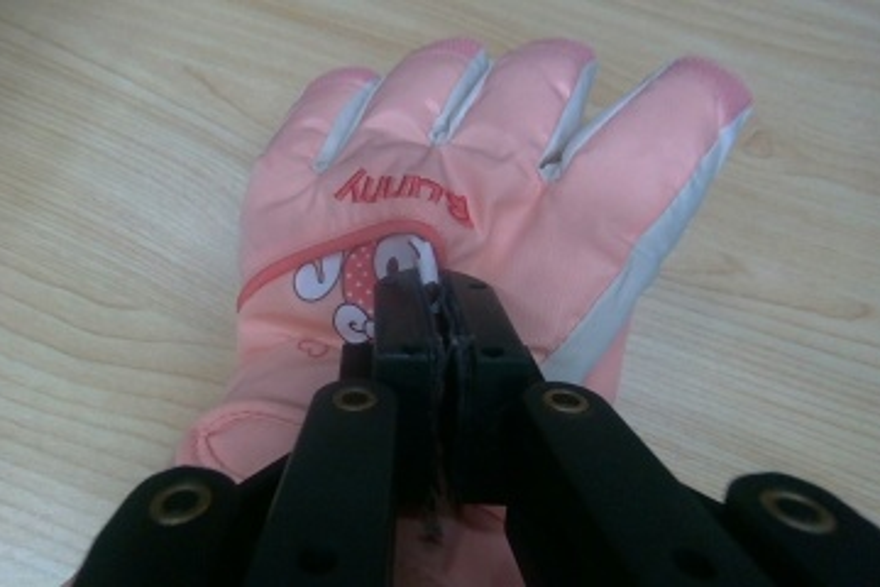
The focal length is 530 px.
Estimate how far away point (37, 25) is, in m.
0.213
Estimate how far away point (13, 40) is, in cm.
20.9
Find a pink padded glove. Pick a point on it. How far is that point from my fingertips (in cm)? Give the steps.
Where the fingertips would meet: pixel (417, 324), depth ≈ 11.2 cm
Pink padded glove: pixel (438, 165), depth ≈ 14.4 cm
Ahead = object depth - fingertip depth = 14.4 - 11.2 = 3.2 cm
Right of the fingertips ≈ 0.8 cm
Down from the fingertips ≈ -4.1 cm
Straight-line distance = sqrt(ahead^2 + right^2 + down^2) = sqrt(3.2^2 + 0.8^2 + (-4.1)^2) = 5.3 cm
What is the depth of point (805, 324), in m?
0.190
